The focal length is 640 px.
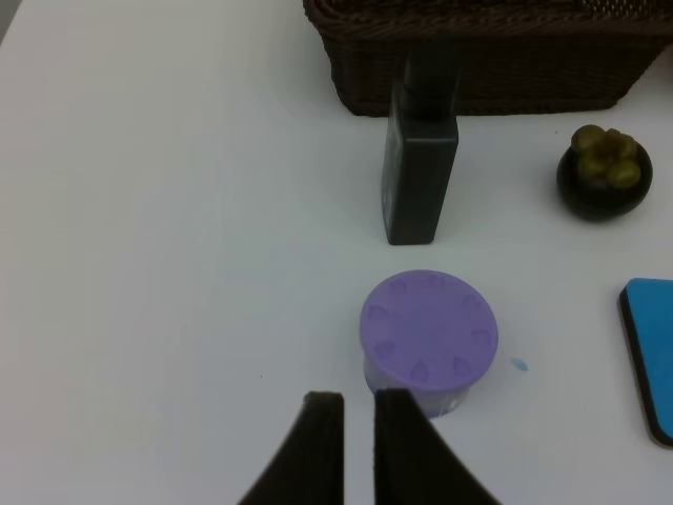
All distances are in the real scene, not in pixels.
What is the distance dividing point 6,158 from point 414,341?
34.7 centimetres

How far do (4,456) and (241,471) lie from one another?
0.430 ft

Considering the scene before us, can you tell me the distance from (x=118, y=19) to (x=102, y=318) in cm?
32.4

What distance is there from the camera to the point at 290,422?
1.220 feet

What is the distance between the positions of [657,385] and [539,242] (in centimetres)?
12.4

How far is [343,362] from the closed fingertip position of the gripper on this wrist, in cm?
27.4

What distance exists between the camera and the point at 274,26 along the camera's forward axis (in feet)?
1.956

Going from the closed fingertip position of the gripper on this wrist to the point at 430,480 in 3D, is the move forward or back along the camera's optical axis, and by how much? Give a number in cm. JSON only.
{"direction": "back", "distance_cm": 3.7}

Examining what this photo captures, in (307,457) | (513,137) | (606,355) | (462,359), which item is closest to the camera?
(307,457)

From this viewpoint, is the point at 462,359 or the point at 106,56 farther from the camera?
the point at 106,56

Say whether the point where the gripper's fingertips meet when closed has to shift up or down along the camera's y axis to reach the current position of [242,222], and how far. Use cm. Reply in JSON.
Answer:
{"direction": "up", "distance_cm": 5.5}

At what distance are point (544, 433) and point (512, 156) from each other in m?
0.226

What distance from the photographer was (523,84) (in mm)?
494

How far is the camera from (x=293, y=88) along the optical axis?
21.50 inches

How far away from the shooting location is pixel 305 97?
1.772 feet

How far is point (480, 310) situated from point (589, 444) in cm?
10.2

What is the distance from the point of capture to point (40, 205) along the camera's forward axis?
461mm

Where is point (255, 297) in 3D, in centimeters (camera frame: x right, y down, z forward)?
(-5.8, 2.7, 42.1)

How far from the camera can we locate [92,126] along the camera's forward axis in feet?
1.675

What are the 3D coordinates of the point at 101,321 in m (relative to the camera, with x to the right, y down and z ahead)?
(-0.153, 0.041, 0.407)

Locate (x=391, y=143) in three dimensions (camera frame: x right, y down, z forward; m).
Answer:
(0.032, -0.072, 0.409)

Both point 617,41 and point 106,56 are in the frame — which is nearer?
point 617,41

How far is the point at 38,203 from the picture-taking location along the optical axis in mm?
462

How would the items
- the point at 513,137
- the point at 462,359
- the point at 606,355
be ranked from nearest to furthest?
the point at 462,359 → the point at 606,355 → the point at 513,137

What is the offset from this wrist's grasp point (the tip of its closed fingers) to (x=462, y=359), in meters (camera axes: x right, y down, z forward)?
(0.060, 0.025, 0.217)

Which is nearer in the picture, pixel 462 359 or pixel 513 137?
pixel 462 359

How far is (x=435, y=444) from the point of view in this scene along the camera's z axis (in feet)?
0.319
